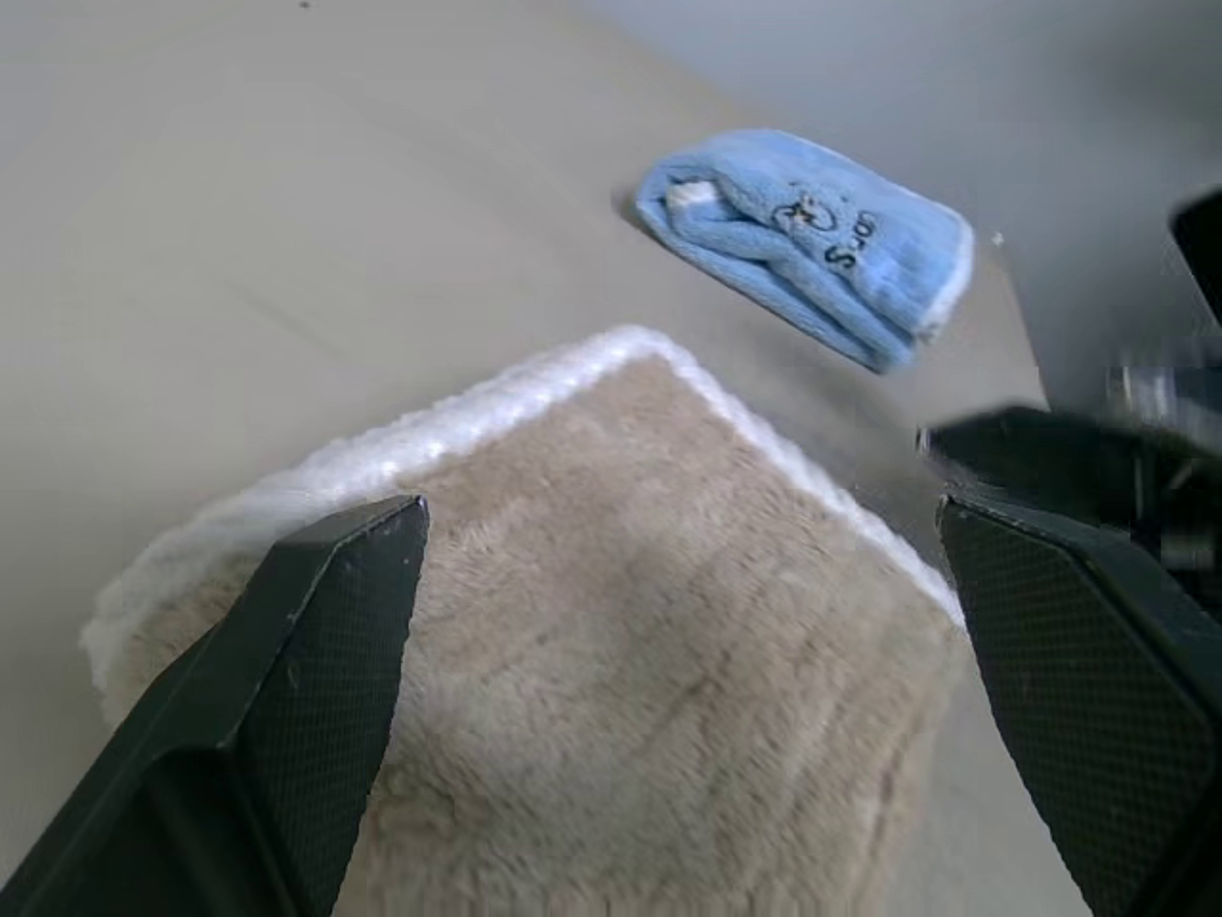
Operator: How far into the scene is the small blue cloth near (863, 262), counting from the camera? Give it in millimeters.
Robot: Around 334 mm.
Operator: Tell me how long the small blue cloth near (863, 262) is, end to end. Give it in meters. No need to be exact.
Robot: Around 0.15 m.
